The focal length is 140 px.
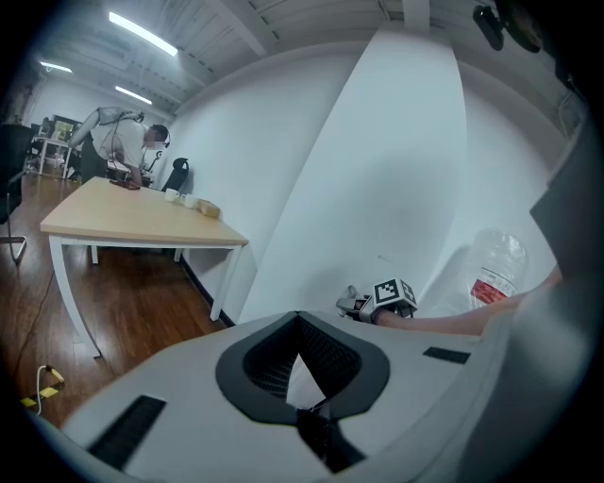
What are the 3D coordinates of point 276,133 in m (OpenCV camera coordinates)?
(-0.178, -0.776, 0.900)

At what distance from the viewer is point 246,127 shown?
1062 millimetres

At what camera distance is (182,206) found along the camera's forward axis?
3.073ft

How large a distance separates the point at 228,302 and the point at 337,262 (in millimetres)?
970

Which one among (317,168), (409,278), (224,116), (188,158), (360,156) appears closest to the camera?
(409,278)

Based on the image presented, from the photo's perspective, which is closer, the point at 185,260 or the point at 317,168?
the point at 317,168

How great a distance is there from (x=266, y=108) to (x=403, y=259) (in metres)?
1.495

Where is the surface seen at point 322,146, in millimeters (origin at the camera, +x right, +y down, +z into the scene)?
(80, -349, 481)

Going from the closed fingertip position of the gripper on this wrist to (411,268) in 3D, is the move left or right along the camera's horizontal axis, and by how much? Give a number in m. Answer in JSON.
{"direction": "right", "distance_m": 0.313}

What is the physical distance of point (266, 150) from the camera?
3.028 feet

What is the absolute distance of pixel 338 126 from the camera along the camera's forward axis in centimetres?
45.6

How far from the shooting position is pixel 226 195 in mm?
1073

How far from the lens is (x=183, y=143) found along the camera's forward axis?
1837mm

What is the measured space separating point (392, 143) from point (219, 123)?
1.955 metres

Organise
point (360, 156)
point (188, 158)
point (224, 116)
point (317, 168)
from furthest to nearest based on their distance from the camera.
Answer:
1. point (188, 158)
2. point (224, 116)
3. point (317, 168)
4. point (360, 156)

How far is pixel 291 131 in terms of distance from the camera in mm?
848

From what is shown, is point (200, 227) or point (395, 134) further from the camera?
point (200, 227)

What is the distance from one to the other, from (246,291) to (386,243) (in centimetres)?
88.6

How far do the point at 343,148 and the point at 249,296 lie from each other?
705 millimetres

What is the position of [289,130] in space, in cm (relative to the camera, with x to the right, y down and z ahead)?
(-8.4, -75.9, 85.6)

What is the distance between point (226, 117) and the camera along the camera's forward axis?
1.267 metres

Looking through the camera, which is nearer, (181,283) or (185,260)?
(181,283)

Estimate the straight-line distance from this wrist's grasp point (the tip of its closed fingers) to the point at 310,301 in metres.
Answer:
0.394

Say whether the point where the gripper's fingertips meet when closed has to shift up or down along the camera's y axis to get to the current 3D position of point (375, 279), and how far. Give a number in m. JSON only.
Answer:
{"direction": "down", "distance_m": 0.070}

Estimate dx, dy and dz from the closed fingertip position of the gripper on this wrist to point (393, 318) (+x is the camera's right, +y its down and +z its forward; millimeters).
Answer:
(186, 115, 137)

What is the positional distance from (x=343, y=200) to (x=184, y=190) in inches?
79.42

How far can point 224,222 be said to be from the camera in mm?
1059
